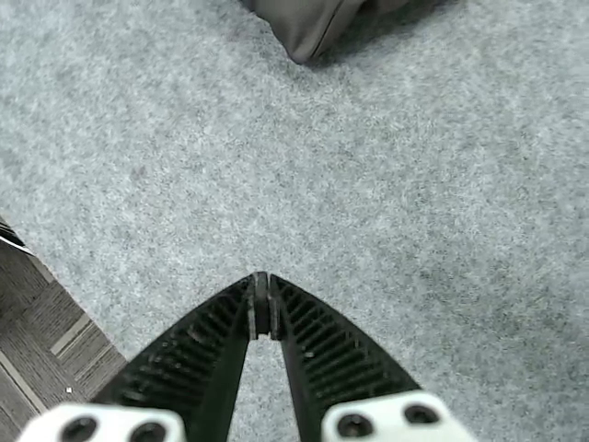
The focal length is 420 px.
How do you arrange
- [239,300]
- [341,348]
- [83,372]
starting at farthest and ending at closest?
1. [83,372]
2. [239,300]
3. [341,348]

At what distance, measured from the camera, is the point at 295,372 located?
0.094 meters

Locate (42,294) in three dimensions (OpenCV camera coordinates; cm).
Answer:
(-73.8, 23.6, 129.4)

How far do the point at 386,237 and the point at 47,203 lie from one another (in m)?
0.200

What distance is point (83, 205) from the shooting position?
0.249 metres

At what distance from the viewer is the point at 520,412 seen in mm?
202

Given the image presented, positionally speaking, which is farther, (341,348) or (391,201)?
(391,201)

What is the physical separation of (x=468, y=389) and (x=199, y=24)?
0.233 meters

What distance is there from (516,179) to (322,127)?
0.095m

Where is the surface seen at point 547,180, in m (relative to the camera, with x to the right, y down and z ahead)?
(0.121, -0.017, 0.192)

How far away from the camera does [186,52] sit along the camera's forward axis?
228 mm

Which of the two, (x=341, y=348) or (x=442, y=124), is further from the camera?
(x=442, y=124)

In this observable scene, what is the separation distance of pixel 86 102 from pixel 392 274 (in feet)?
0.648

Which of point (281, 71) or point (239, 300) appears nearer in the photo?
point (239, 300)

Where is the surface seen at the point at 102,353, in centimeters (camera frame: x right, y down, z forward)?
(-54.9, 41.3, 128.3)

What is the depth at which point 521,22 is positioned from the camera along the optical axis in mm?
189

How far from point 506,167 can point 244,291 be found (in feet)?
0.468

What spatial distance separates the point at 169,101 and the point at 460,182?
15.8 cm

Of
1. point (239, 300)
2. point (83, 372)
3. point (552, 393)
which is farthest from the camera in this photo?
point (83, 372)

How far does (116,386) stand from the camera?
0.280ft

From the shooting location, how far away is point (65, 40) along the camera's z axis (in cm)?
24.5

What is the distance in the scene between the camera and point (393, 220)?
0.211 metres

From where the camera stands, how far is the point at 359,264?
0.216 metres
